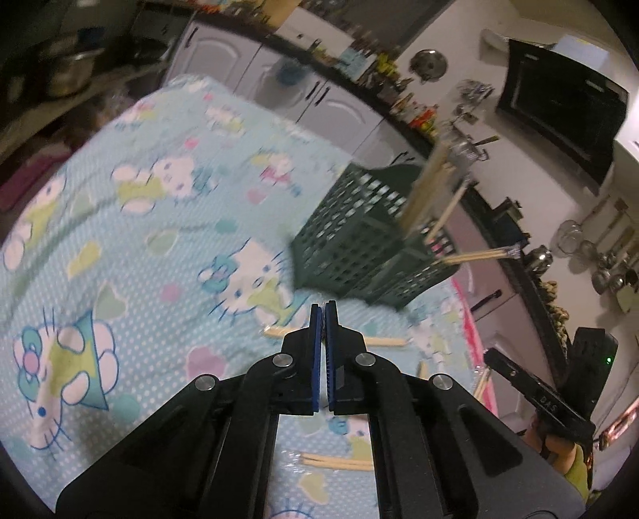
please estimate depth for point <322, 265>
9.3 in.

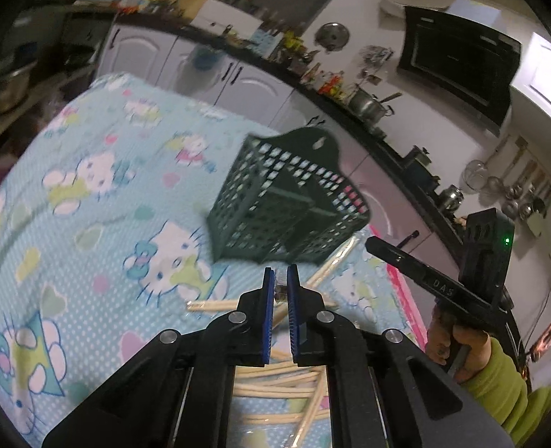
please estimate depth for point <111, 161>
9.0 in.

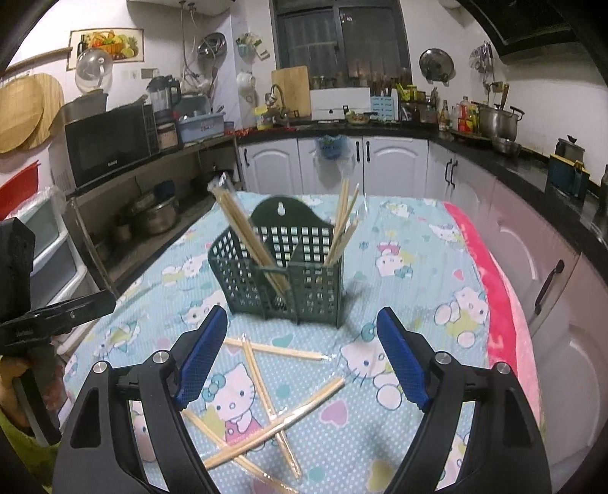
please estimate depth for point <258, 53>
58.0 in.

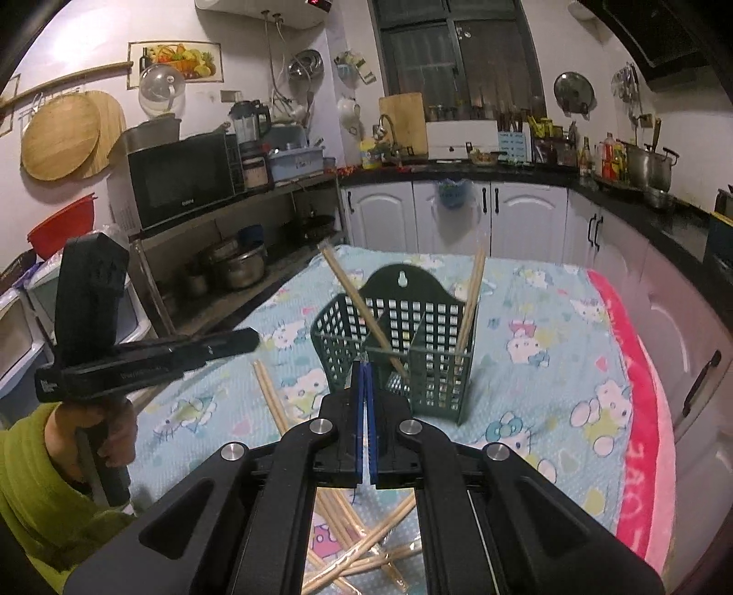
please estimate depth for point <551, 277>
21.2 in.

